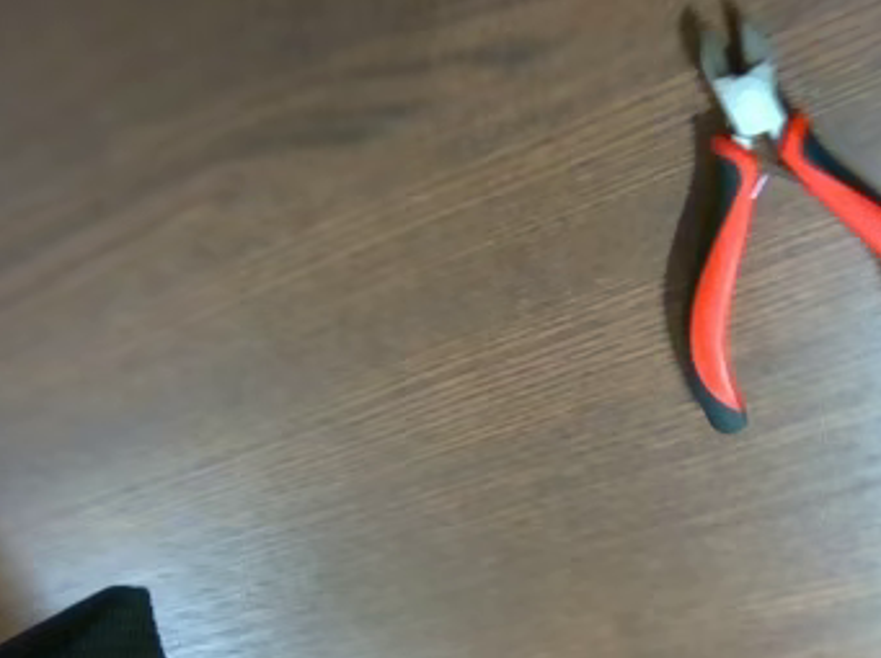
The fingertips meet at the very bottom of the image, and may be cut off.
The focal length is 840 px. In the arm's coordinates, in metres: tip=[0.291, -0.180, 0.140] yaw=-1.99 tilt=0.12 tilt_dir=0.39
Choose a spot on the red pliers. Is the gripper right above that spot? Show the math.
Red pliers: at (750, 130)
Where the gripper would land: (615, 273)
Error right in the picture ≈ 0.034 m
Error up in the picture ≈ 0.041 m
Picture right, in the arm's axes = (cos(yaw), sin(yaw)) = (cos(-1.99), sin(-1.99)) = (-0.407, -0.913)
Picture up, in the arm's axes = (-sin(yaw), cos(yaw)) = (0.913, -0.407)
Move = error right × picture right + error up × picture up = 0.034 × (-0.407, -0.913) + 0.041 × (0.913, -0.407) = (0.024, -0.048) m
Goal = tip + move = (0.291, -0.180) + (0.024, -0.048) = (0.315, -0.228) m
Length of the move = √(0.024² + (-0.048)²) = 0.054 m
Lined up (within 0.02 m)? 0.054 ≥ 0.02, so no
